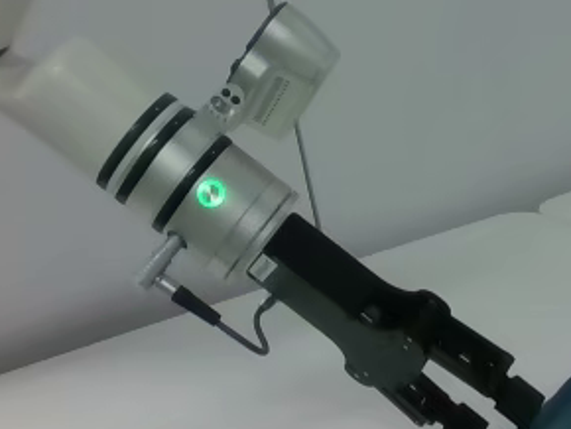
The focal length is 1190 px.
Q: Range to the surface at (542, 121)? Reply in plain English.
A: Around 40.1 inches.
Q: Need to know if the surface at (290, 420) is further from the camera than the surface at (144, 148). (yes/no)
A: yes
Q: For this image, determine the depth of the surface at (542, 252). Reply in plain English.
A: Roughly 35.2 inches.
Q: What is the depth value of the surface at (268, 412)? Reply in plain English.
A: 28.9 inches or so.
Q: How far from the camera would you say the surface at (424, 191) is? Reply in plain English.
A: 39.4 inches.
Q: What's the distance from my viewpoint to the surface at (347, 406)? Reply in plain English.
A: 28.2 inches.
